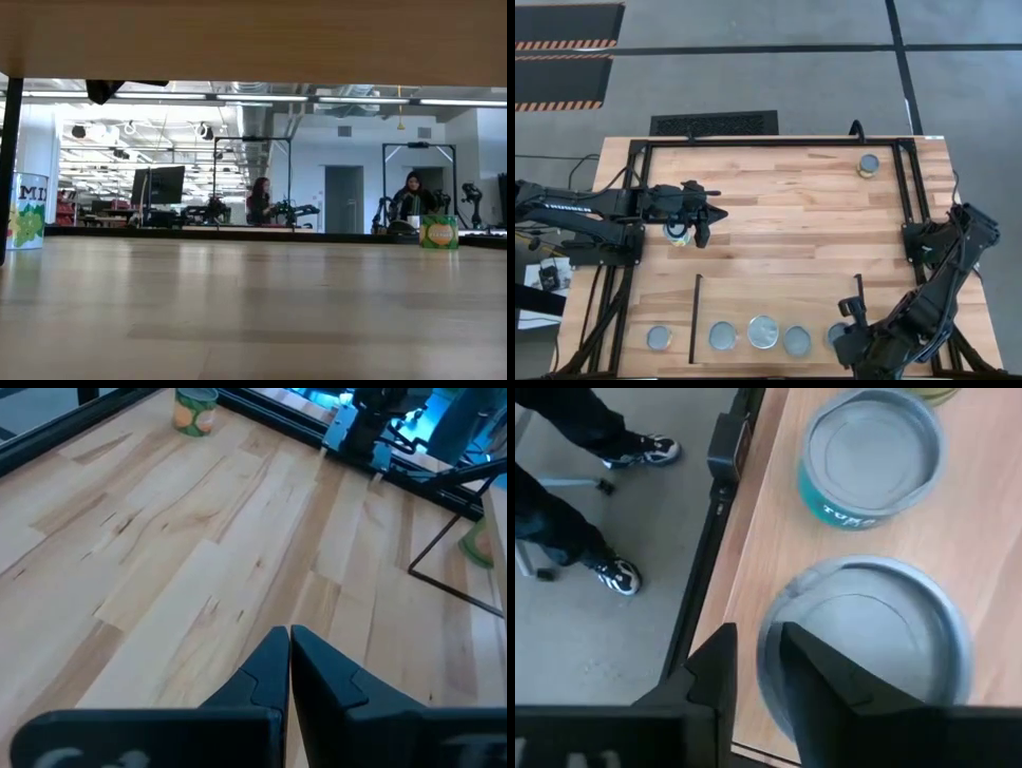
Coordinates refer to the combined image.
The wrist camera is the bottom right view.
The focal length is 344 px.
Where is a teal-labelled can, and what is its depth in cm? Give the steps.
Position in the image: (872, 462)
Opposite edges: (800, 458), (945, 458)
Size in pixels = 945 - 800 = 145 px
Physical size ≈ 6.5 cm
Depth = focal length · physical size / size in pixels = 344 · 6.5 / 145 = 15.4 cm
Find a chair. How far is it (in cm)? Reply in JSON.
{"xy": [572, 482], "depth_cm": 104.7}
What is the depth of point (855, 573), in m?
0.12
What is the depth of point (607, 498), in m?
1.08
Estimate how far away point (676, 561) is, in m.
1.05
